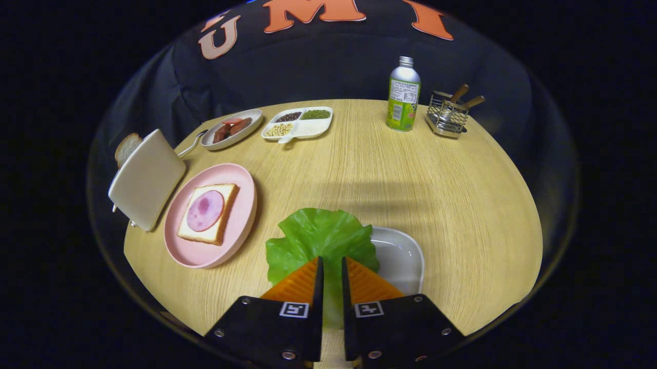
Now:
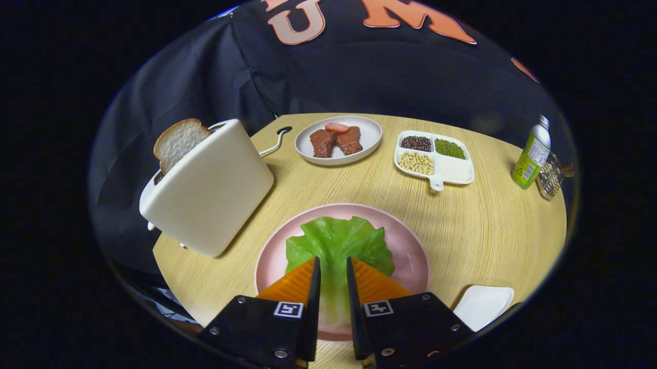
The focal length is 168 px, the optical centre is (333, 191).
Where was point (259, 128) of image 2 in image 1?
[187, 135]
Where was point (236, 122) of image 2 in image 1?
[156, 131]
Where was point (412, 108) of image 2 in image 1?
[305, 93]
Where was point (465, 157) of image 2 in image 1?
[327, 117]
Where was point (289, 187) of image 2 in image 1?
[195, 170]
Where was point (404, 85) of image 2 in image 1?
[294, 75]
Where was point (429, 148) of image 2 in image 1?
[296, 118]
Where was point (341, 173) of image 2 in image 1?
[227, 152]
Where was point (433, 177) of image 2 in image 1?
[285, 136]
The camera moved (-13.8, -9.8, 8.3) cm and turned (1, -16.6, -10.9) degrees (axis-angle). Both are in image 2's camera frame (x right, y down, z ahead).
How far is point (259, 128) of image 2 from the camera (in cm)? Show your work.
Same point in image 1: (187, 135)
Lens distortion: too large to triangulate
Estimated depth: about 80.4 cm
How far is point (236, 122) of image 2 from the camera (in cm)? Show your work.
Same point in image 1: (156, 131)
Lens distortion: too large to triangulate
Estimated depth: about 19.6 cm
